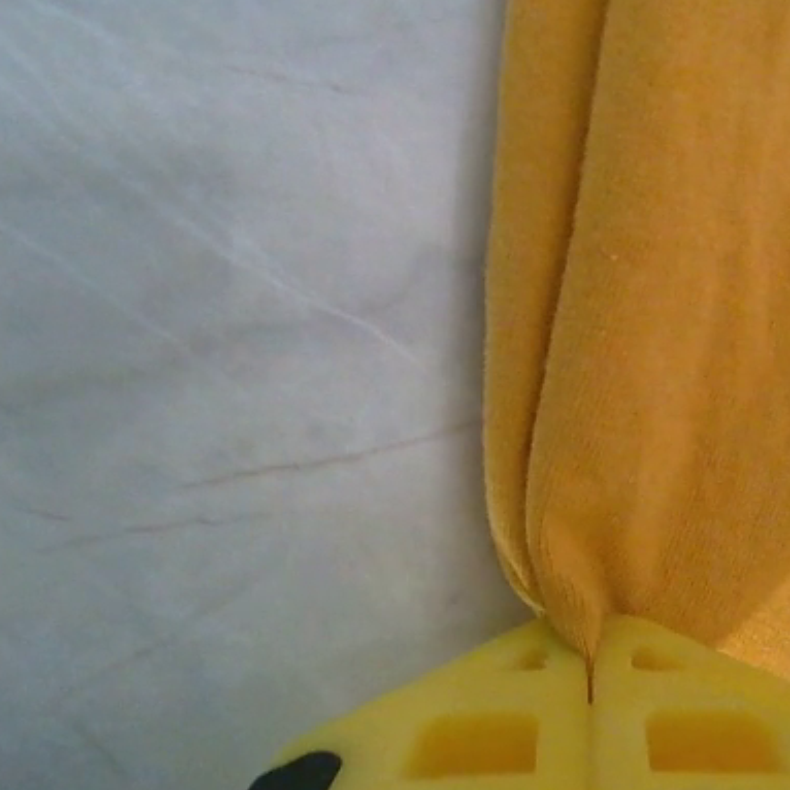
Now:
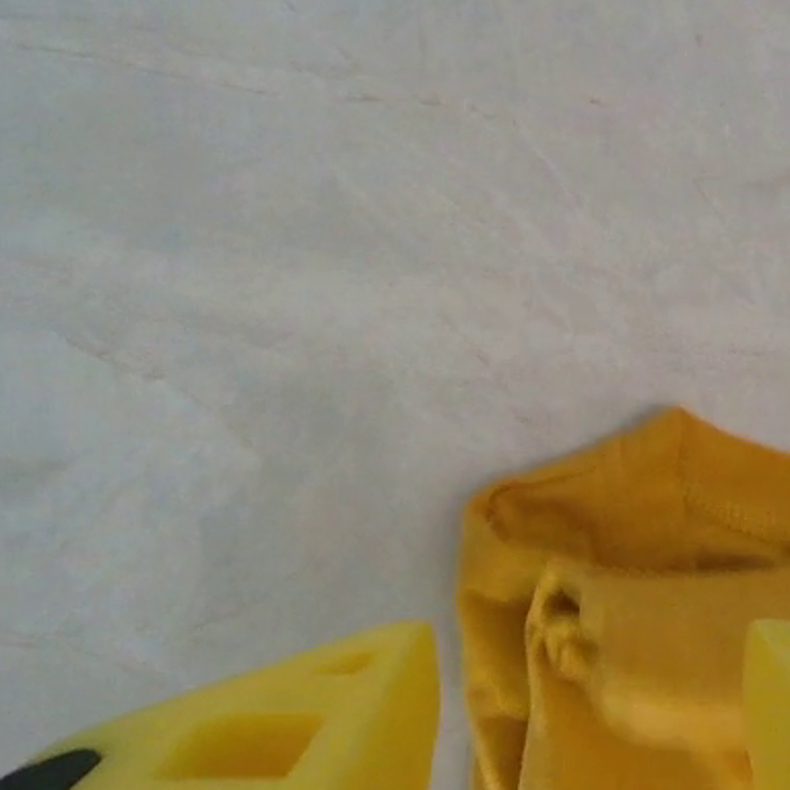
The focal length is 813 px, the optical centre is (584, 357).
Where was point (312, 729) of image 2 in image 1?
on the gripper
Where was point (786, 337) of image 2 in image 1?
out of view
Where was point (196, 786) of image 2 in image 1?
on the gripper
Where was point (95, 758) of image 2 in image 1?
on the gripper
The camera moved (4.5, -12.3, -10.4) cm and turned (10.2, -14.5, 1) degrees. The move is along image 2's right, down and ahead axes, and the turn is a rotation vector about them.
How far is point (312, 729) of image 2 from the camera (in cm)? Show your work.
Same point in image 1: it moves with the camera, so can't triangulate
Estimated depth ≈ 7.1 cm
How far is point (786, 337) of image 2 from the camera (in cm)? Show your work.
Same point in image 1: out of view, so can't triangulate
Estimated depth ≈ 22.7 cm
